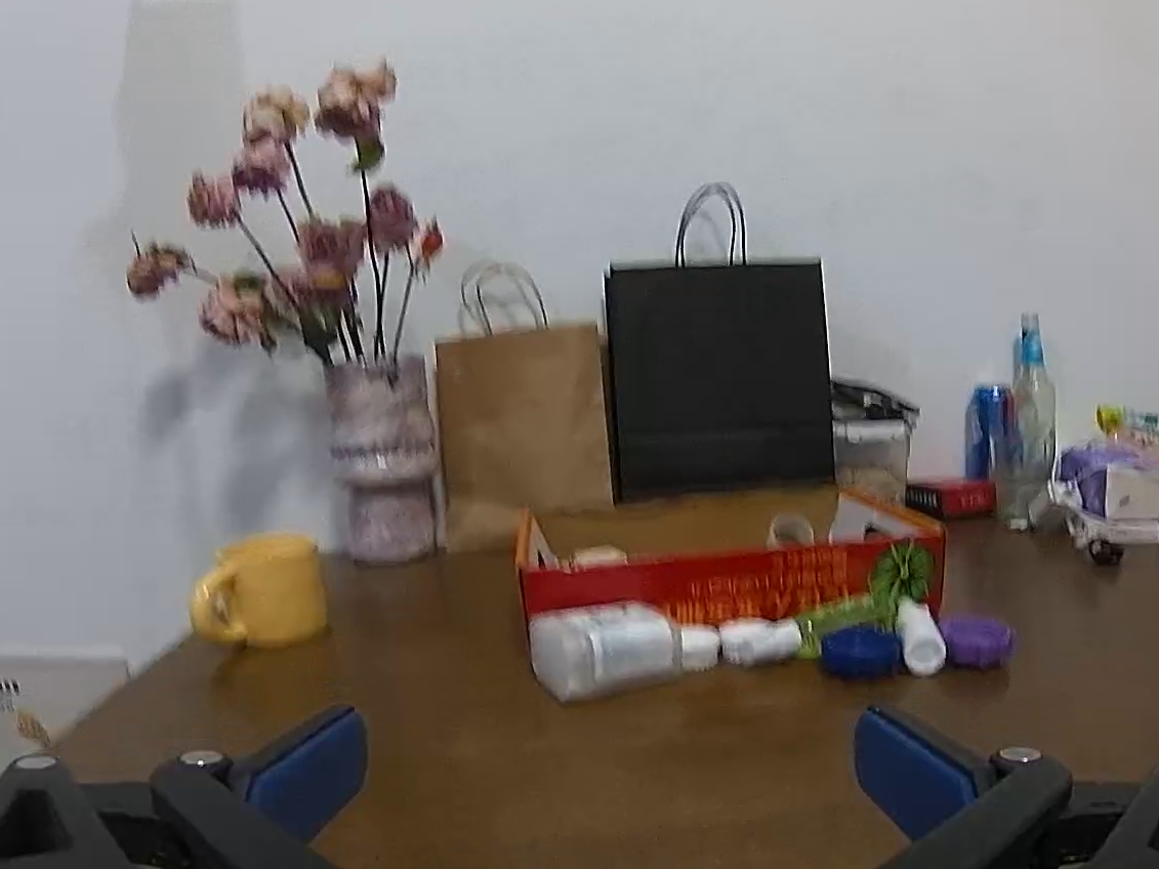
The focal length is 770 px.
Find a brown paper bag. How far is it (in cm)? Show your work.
Position in the image: (516, 395)
Edges: (438, 411), (603, 399)
Size in the image = √((603 − 438)² + (411 − 399)²) = 165 px
Actual size ≈ 20.7 cm
Distance = focal length × actual size / size in the image = 770 × 20.7 / 165 = 96.6 cm
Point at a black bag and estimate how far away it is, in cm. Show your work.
Position in the image: (721, 400)
Edges: (608, 345), (826, 334)
Size in the image = √((826 − 608)² + (345 − 334)²) = 218 px
Actual size ≈ 25.5 cm
Distance = focal length × actual size / size in the image = 770 × 25.5 / 218 = 90.1 cm
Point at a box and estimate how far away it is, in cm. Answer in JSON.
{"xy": [699, 562], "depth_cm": 54.1}
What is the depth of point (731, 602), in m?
0.55
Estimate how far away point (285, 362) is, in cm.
94.4
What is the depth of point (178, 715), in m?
0.46
